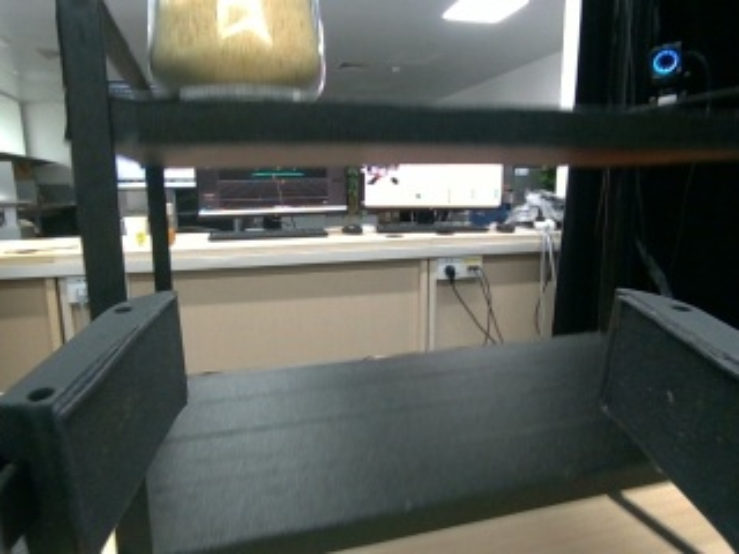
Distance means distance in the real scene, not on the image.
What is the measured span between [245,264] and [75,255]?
0.425 m

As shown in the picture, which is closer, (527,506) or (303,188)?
(527,506)

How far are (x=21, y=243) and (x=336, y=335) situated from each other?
1002mm

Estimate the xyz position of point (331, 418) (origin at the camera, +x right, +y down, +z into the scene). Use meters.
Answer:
(-0.019, 0.070, 0.246)

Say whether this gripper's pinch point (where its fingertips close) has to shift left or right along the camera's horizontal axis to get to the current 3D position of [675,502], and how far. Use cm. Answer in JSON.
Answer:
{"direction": "right", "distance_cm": 24.1}

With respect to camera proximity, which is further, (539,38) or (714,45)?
(539,38)

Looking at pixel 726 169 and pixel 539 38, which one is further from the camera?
pixel 539 38

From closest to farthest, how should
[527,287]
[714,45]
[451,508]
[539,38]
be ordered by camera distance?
[451,508]
[714,45]
[527,287]
[539,38]

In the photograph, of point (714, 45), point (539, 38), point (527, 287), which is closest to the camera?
point (714, 45)

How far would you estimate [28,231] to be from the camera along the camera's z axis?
3.907 meters

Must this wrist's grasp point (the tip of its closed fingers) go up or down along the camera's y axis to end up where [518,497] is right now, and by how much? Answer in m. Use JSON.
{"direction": "down", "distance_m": 0.079}

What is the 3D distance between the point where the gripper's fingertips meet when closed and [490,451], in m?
0.135

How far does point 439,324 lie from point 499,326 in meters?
0.199

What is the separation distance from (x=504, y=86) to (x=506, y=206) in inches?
143.73

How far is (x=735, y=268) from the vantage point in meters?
1.117

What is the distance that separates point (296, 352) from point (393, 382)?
43.97 inches

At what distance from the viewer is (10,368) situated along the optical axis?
124.2 centimetres

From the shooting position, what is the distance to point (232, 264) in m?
1.278

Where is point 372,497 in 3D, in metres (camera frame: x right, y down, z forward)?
(0.001, 0.082, 0.186)

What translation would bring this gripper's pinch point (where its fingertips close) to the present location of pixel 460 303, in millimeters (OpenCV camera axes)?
(260, 72, 1375)

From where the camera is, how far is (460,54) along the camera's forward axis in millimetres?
4481

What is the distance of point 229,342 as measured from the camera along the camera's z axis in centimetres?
133.6

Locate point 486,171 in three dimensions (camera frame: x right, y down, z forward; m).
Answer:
(0.407, -0.369, 1.774)

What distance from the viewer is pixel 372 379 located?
29.4 cm

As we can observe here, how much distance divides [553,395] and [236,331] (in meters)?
1.152

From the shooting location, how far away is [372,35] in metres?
4.064

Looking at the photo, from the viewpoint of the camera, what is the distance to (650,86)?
1.178 metres
